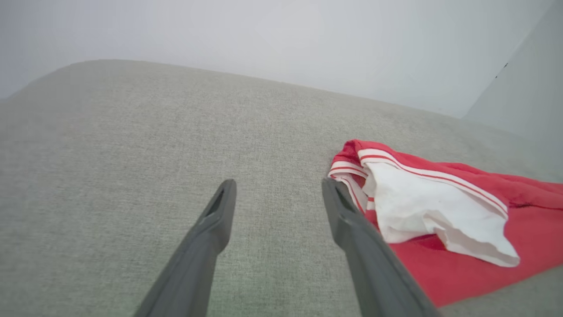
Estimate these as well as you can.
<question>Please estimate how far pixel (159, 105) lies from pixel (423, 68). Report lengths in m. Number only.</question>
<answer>0.664</answer>
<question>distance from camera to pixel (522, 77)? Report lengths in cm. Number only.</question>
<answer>64.3</answer>
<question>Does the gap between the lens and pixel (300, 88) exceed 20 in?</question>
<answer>No</answer>
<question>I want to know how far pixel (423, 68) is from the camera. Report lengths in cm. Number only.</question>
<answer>60.1</answer>
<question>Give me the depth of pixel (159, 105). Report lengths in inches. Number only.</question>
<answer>11.0</answer>
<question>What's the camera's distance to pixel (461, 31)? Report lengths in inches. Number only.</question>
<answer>21.4</answer>
